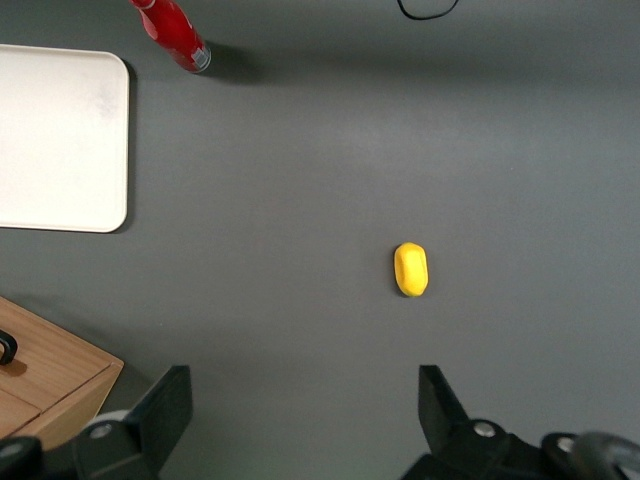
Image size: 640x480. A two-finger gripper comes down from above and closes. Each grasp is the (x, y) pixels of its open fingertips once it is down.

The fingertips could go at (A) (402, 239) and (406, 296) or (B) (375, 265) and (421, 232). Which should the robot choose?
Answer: A

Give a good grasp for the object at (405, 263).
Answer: [[387, 268], [429, 267]]

